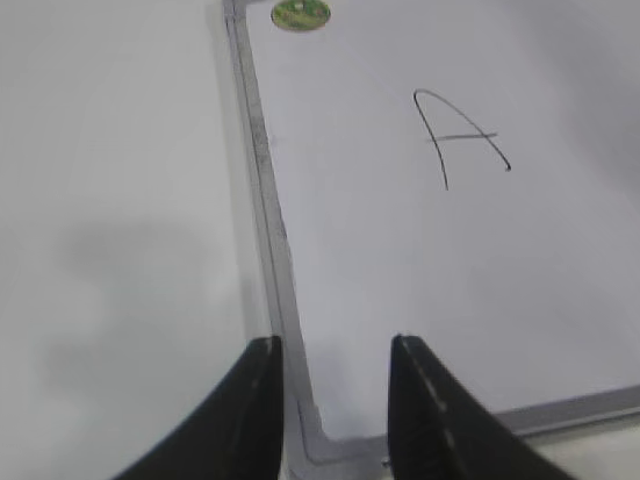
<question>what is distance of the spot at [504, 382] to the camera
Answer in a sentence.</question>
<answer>It's about 35 centimeters away.</answer>
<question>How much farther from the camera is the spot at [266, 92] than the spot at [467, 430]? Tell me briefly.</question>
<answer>Roughly 42 centimeters farther from the camera.</answer>
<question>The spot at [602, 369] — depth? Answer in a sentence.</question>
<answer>It's about 35 centimeters away.</answer>
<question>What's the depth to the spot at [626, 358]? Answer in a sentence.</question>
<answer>The depth is 36 centimeters.</answer>
